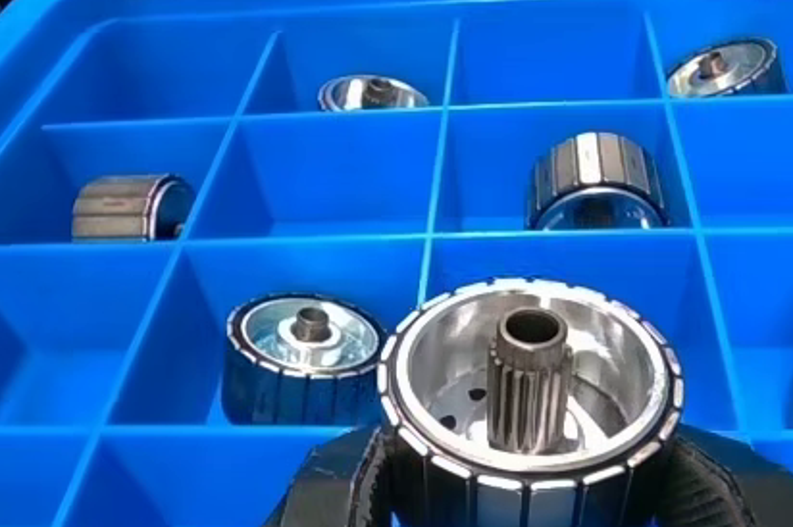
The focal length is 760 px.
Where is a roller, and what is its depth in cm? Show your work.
Pixel: (530, 426)
Edge pixels: (393, 433), (672, 433)
Apparent size = 672 - 393 = 279 px
True size ≈ 3.2 cm
Depth = focal length · true size / apparent size = 760 · 3.2 / 279 = 8.7 cm
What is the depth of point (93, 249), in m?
0.160
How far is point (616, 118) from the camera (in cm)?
18.2
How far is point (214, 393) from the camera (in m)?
0.172
